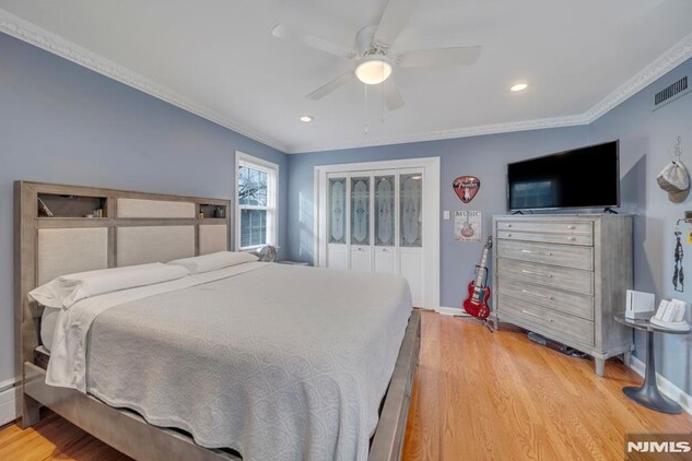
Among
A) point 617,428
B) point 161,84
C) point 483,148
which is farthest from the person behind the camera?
point 483,148

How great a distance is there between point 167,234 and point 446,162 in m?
3.44

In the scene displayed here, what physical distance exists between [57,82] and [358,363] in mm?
2720

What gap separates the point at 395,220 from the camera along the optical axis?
13.4ft

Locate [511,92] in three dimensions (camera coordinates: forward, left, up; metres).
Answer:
(2.59, -1.57, 1.32)

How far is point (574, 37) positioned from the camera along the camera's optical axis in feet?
5.94

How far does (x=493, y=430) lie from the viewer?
1680mm

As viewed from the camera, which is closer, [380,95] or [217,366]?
[217,366]

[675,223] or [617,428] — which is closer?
[617,428]

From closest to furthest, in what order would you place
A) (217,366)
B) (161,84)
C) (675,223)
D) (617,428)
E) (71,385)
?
(217,366) < (71,385) < (617,428) < (675,223) < (161,84)

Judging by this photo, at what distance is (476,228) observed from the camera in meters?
3.63

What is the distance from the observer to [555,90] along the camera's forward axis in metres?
2.55

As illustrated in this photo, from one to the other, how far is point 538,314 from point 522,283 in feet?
1.08

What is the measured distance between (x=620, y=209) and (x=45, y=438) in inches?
189

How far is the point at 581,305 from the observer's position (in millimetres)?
2411

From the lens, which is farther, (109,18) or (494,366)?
(494,366)

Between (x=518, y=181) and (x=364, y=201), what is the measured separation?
80.7 inches

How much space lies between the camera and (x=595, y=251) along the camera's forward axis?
90.5 inches

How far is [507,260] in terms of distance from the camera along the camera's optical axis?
3.08 meters

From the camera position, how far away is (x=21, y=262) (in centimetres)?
166

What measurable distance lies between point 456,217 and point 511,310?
1.31m

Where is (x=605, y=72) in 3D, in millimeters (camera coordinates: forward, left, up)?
(2257, -2148, 1309)

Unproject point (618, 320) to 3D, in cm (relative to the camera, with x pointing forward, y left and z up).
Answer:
(213, -213, -71)
